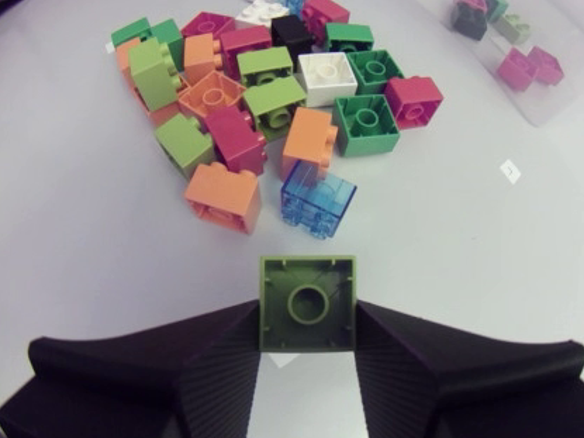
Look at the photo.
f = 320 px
Q: Would a robot be mistaken if it reported that the orange brick @ 223,192 appears right of the translucent blue brick @ 317,197 in the camera image?
A: yes
Q: For someone standing opposite the camera and facing it, is the translucent blue brick @ 317,197 to their left or right of the lime green brick @ 186,142?
A: left
Q: Which side of the image centre is crowded by the lime green brick @ 186,142, right or left?
A: left
